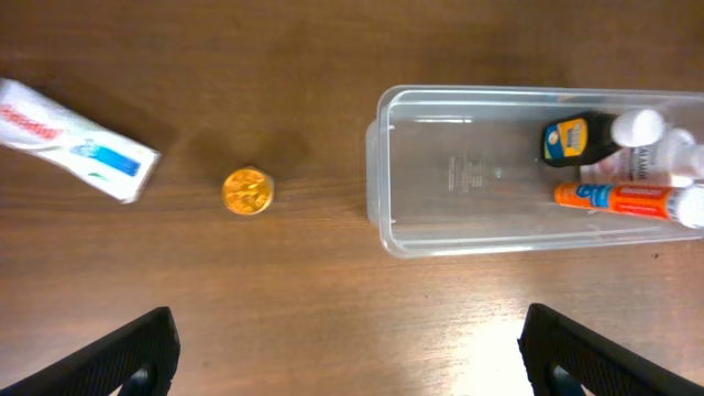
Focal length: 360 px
Coming at the white cap near (x=639, y=127) from the side opposite the gripper: is that from the left or right in the image?
[a] left
[b] right
b
If you stood in front of the camera facing into its lens, which hand would be on the side of the container near (x=460, y=179): right or left?
[a] left
[b] right
a
Pushed sideways the short way to the frame's border, which border does the white cap near (x=639, y=127) hit, right or left?
[a] right
[b] left
a
